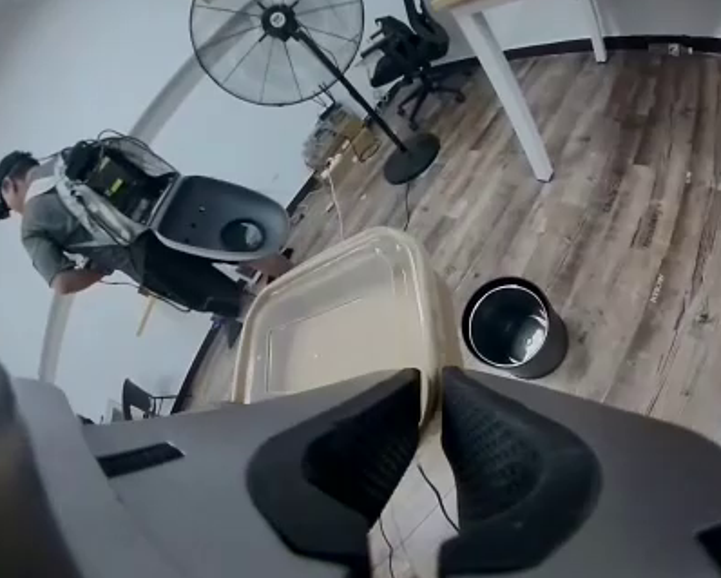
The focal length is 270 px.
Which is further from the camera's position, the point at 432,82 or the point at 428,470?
the point at 432,82

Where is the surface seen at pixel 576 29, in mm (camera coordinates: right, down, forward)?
(1167, -1457, 817)

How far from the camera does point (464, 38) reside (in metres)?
1.44

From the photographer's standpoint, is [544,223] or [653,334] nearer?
[653,334]

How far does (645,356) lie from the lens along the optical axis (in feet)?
1.62

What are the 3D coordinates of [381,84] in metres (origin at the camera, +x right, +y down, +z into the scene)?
(0.085, -1.416, 1.609)

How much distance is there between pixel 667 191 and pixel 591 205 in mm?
278

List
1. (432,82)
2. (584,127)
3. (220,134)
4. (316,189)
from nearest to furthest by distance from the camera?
(584,127), (432,82), (220,134), (316,189)

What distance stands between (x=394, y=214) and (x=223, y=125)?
172.0cm

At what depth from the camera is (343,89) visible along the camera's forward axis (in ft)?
7.09

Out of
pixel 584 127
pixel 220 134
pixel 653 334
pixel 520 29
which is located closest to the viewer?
pixel 653 334

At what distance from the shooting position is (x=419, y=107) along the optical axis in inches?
66.68

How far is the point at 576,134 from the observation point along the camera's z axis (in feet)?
2.71

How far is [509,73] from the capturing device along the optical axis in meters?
0.57

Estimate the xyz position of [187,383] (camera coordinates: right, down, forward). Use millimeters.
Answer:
(-1864, 1039, 2873)

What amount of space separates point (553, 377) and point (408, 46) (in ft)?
6.58

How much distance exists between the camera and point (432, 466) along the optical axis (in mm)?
866

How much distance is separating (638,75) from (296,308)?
5.620 feet

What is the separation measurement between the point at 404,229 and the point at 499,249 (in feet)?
1.81

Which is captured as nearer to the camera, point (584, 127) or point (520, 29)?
point (584, 127)

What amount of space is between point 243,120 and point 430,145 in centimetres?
164.7

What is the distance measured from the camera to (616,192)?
2.144 feet

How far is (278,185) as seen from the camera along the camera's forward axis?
2.48 meters
